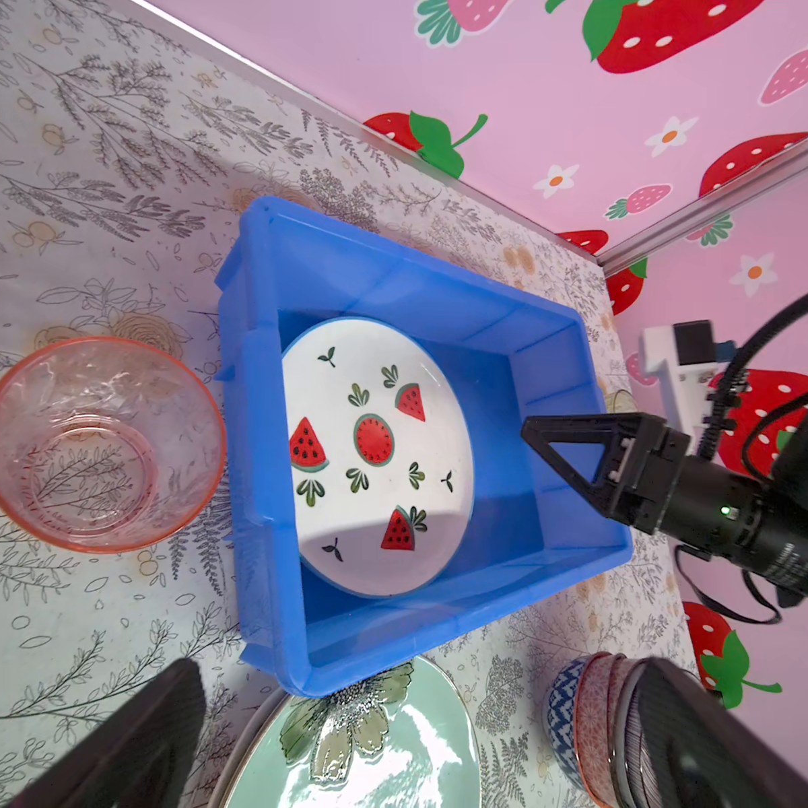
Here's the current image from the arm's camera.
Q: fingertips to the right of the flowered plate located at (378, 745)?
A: Yep.
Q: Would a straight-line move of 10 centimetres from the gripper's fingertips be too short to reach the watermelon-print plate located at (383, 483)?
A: Yep.
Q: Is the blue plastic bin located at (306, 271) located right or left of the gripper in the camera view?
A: Left.
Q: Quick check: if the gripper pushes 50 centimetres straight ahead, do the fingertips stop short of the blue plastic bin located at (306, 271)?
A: Nope.
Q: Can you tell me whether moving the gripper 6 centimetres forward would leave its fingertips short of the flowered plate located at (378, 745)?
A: Yep.
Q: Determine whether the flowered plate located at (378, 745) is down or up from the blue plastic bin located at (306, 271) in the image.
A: Down.
